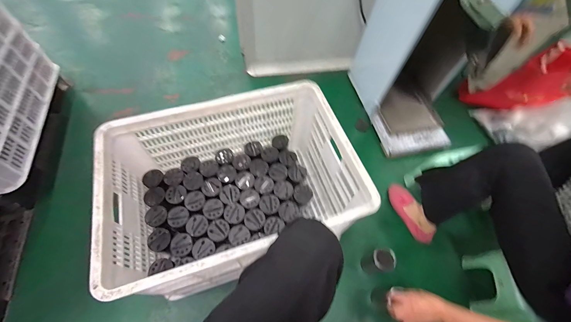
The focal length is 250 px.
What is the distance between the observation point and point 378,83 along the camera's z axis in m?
0.992

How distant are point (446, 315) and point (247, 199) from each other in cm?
57.5

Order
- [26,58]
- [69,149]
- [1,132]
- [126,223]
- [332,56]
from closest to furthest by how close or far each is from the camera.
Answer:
1. [126,223]
2. [1,132]
3. [26,58]
4. [69,149]
5. [332,56]

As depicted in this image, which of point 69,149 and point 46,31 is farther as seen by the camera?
point 46,31

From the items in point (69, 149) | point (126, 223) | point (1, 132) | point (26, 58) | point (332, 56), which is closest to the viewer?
point (126, 223)

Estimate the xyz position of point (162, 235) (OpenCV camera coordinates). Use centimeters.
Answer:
(-34.1, 20.7, 68.7)

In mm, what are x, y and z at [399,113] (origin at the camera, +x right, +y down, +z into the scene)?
(507, -210, 1096)

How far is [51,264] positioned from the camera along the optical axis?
2.418ft

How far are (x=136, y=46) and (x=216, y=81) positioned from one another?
0.603 metres

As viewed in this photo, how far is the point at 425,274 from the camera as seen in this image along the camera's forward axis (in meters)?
0.823

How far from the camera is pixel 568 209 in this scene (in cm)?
59.7

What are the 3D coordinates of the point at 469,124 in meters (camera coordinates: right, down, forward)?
(0.880, -0.177, 1.182)

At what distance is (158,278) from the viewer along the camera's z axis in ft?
1.523

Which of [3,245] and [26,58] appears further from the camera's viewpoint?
[26,58]

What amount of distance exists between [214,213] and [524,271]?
837 mm

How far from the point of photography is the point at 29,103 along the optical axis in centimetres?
79.8

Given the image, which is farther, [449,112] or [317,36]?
[449,112]

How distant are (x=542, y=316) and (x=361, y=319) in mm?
430

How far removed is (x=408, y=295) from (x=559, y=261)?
0.343 m

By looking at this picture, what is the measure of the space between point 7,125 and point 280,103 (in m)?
0.787

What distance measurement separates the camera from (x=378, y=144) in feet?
3.416

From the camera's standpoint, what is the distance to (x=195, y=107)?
0.675 metres

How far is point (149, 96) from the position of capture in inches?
46.07
